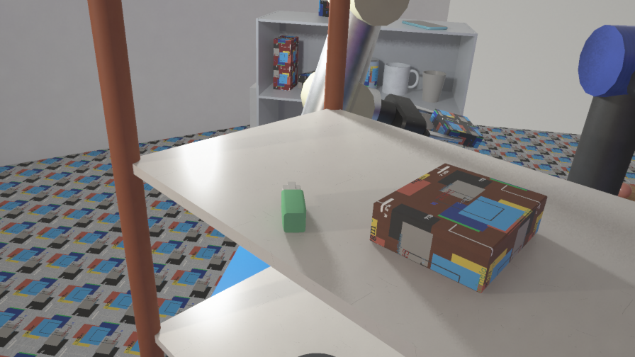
1. Please tell me whether the plug at (x=293, y=208) or the box at (x=456, y=127) is farther from the camera.
A. the plug
B. the box
B
2. Please tell me whether pixel (x=359, y=224) or pixel (x=110, y=267) is farther from the camera.
A. pixel (x=110, y=267)
B. pixel (x=359, y=224)
A
3. Please tell me whether pixel (x=617, y=91) or pixel (x=302, y=311) is farther from the camera.
A. pixel (x=302, y=311)
B. pixel (x=617, y=91)
B
4. Please tell me whether pixel (x=582, y=267) or pixel (x=339, y=343) is farther from the camera.
A. pixel (x=582, y=267)
B. pixel (x=339, y=343)
B
5. camera to pixel (x=279, y=98) distance pls
A. 309.5 centimeters
B. 81.0 centimeters
C. 605.1 centimeters
D. 158.3 centimeters
D
